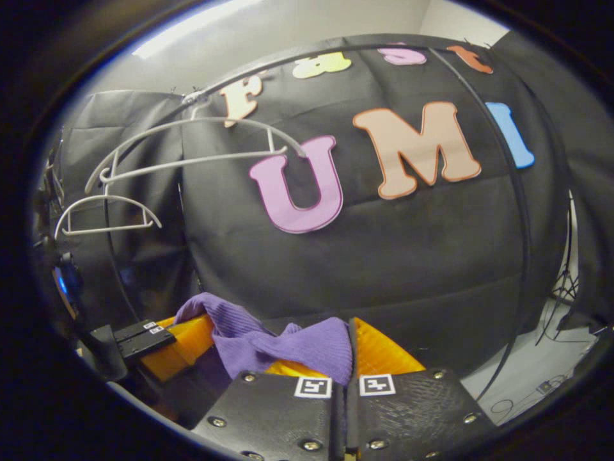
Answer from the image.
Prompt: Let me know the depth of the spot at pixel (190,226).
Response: 0.726 m

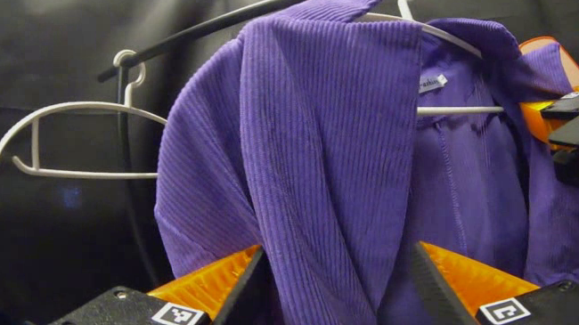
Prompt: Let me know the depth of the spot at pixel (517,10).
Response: 0.400 m

